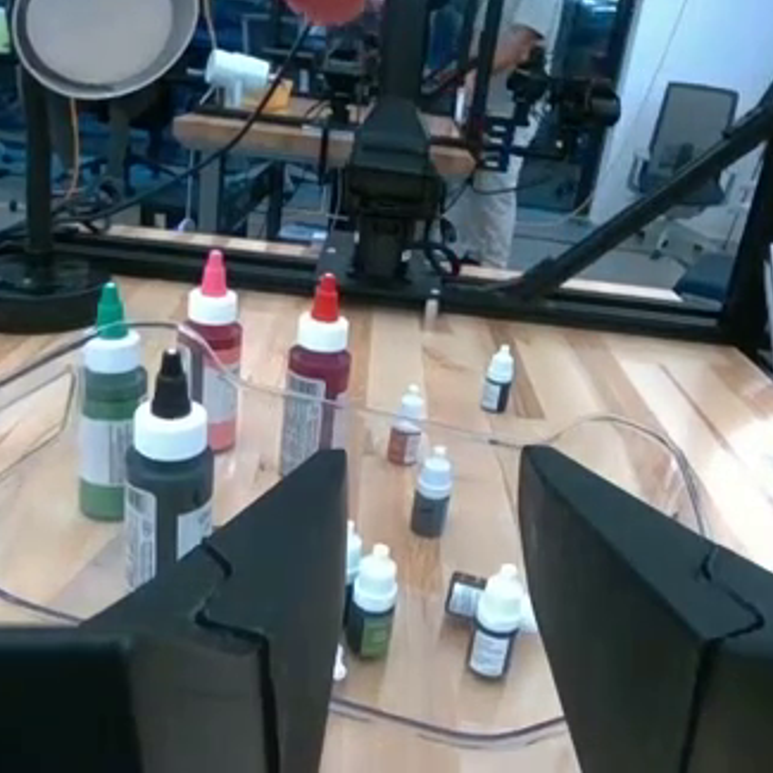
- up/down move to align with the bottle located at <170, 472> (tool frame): down 3 inches
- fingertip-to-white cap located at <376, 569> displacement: left 0 inches / down 5 inches / forward 7 inches
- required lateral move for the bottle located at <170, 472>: left
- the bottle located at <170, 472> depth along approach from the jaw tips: 5 inches
